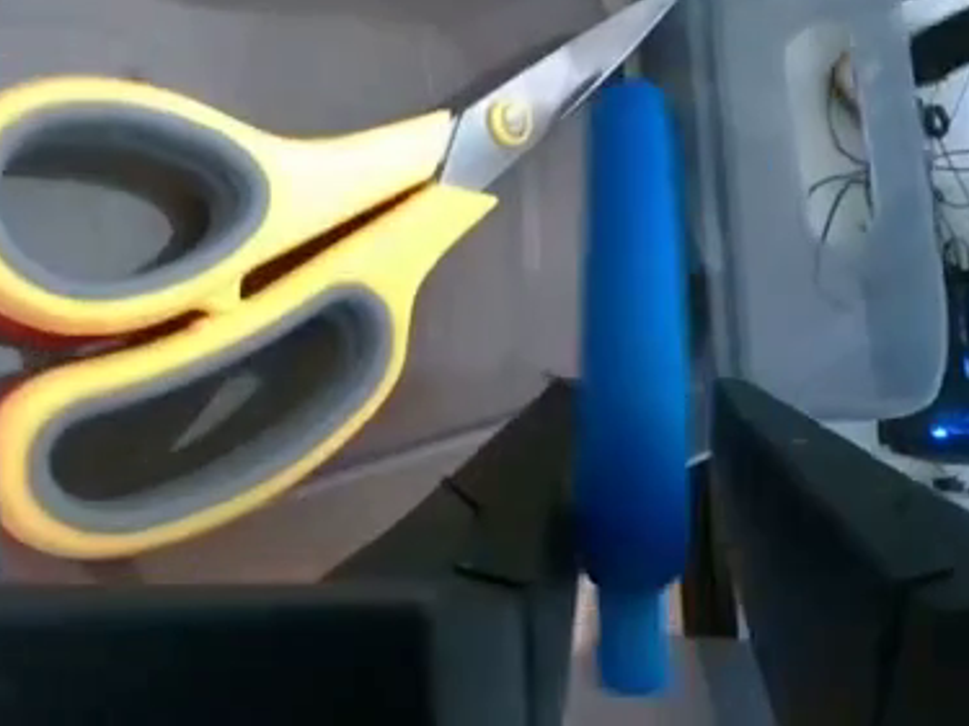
To line the scissors up vertically with the grey blade in the picture, must the scissors slide to the left? Return JSON.
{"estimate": "no"}

If paint floods the photo upward from the bottom, does the scissors stay clear of it longer than the grey blade? Return JSON.
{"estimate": "no"}

To pass between the scissors and the grey blade without going around either, which side of the grey blade should the fingers skim past, right or left? Return JSON.
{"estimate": "left"}

